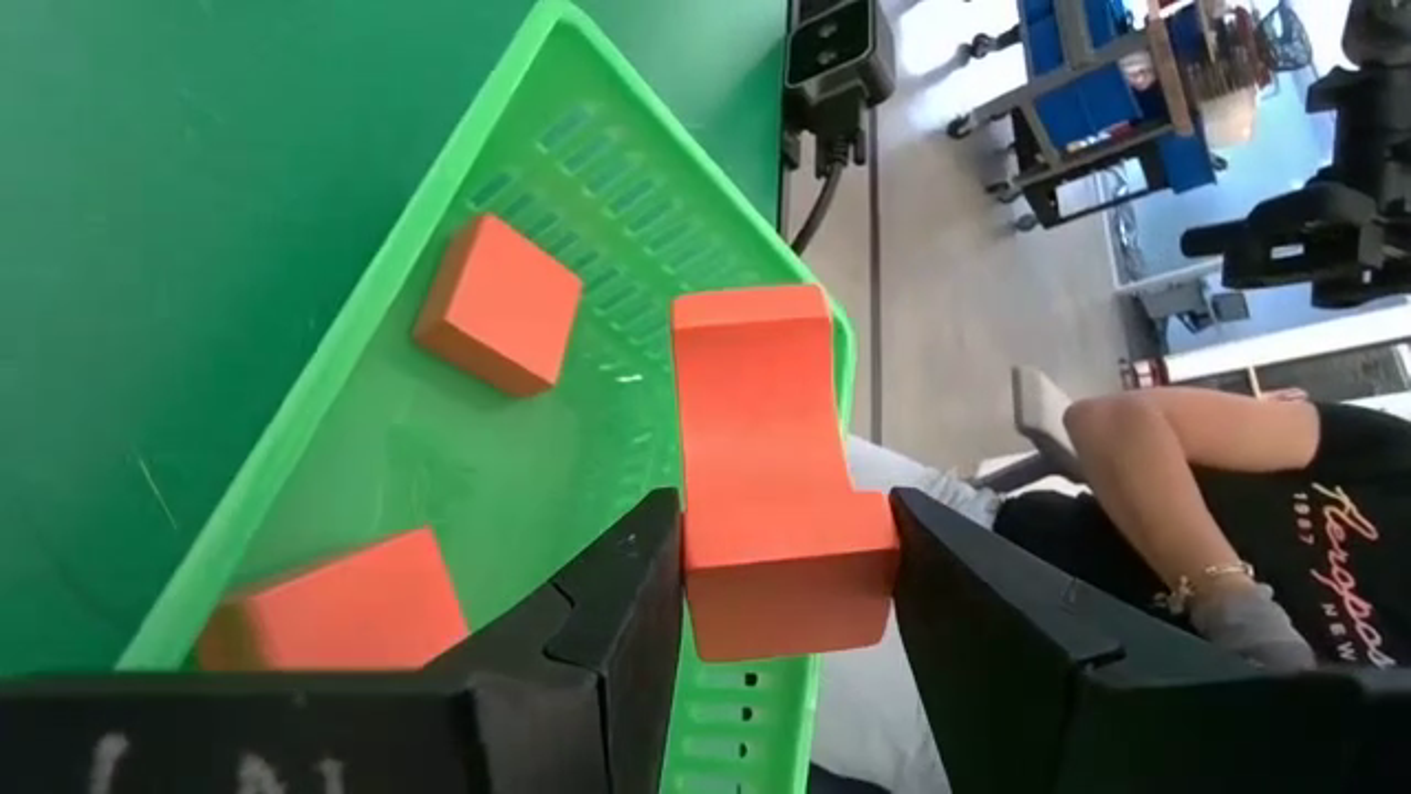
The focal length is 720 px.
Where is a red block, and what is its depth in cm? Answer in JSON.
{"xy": [761, 444], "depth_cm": 11.8}
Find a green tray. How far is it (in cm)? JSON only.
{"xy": [642, 177], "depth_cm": 16.2}
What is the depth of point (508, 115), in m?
0.150
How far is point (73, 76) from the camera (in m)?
0.119
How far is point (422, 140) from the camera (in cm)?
17.4
